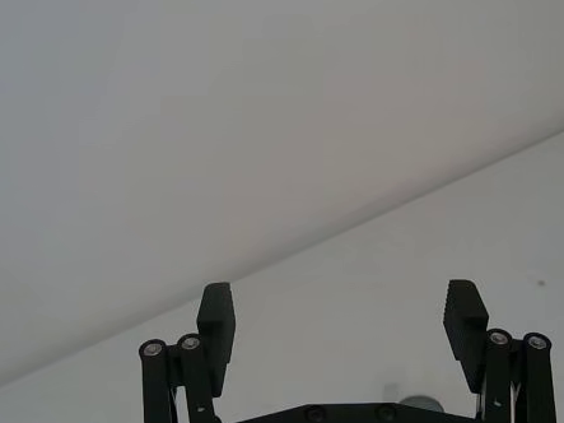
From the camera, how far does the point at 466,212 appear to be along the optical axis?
1.330 feet

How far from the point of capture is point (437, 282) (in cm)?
33.3

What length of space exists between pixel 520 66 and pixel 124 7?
34.6 cm

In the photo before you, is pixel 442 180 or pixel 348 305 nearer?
pixel 348 305

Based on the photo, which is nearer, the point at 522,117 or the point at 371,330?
the point at 371,330

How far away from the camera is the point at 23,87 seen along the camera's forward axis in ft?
0.995

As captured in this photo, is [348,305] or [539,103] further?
[539,103]

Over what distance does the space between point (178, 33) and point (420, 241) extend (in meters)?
0.223

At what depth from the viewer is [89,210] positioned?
34.7 cm

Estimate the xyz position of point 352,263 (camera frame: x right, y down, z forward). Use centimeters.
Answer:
(5.3, 3.9, 37.0)

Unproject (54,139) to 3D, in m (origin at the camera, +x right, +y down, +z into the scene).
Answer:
(-0.139, -0.044, 0.320)

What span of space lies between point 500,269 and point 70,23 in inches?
12.14

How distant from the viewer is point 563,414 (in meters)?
0.229

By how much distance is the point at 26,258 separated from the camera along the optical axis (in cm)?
34.6

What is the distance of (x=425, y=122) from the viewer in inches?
16.97

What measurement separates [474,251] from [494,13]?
0.693ft

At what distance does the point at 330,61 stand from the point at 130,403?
271 millimetres

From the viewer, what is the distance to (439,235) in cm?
38.1

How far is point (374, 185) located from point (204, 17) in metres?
0.195

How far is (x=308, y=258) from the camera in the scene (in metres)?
0.389

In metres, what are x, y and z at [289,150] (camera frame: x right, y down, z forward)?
(0.006, -0.045, 0.383)
